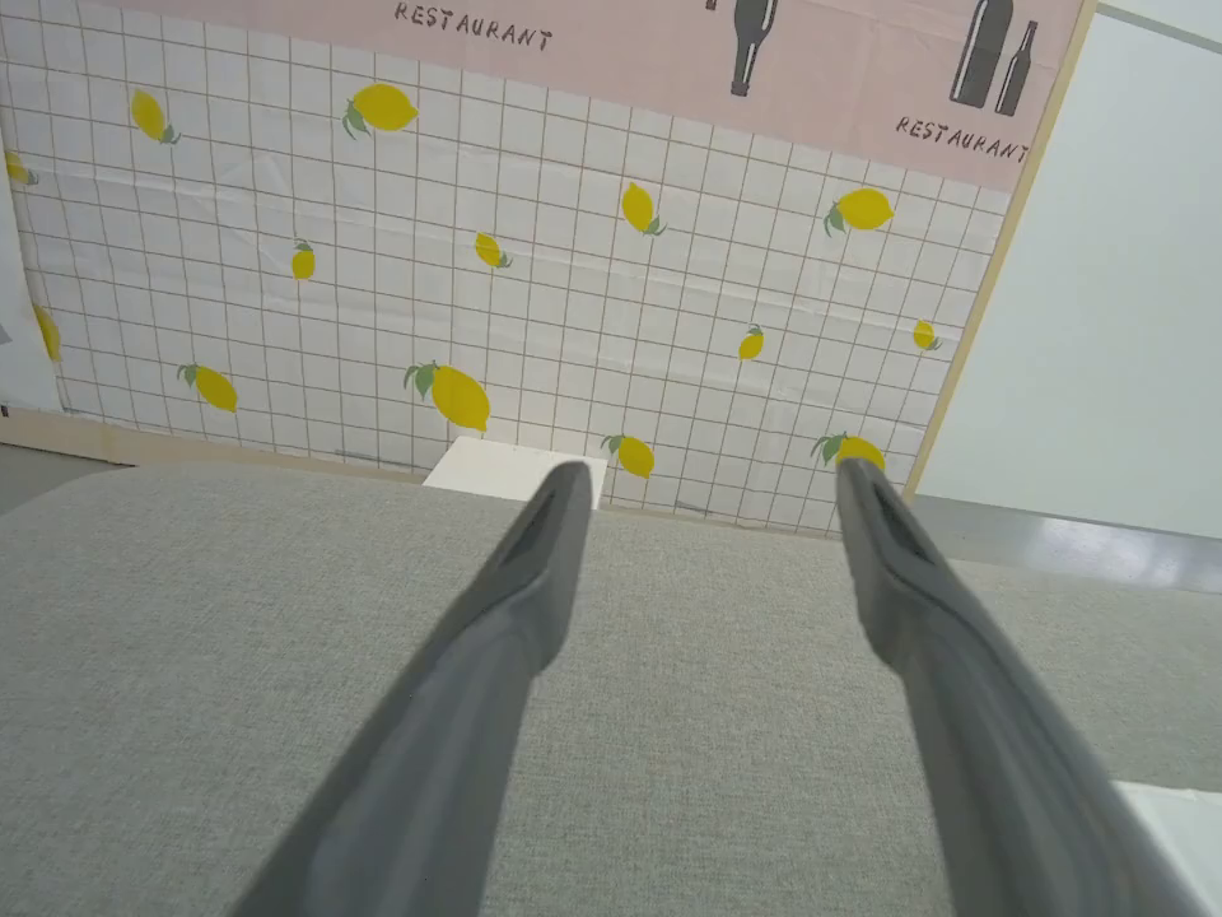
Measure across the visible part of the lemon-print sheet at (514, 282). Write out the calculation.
Actual size ≈ 122.0 cm
Edges: (15, 199), (953, 356)
Apparent size = √((953 − 15)² + (356 − 199)²) = 951 px
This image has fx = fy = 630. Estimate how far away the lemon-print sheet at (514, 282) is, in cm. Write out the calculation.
Distance = focal length × actual size ÷ apparent size = 630 × 122.0 ÷ 951 = 80.8 cm
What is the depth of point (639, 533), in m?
0.391
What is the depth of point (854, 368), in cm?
86.0
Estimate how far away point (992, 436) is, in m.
1.105
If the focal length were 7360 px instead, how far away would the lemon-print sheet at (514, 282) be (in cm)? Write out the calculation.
Distance = focal length × actual size ÷ apparent size = 7360 × 122.0 ÷ 951 = 944.2 cm
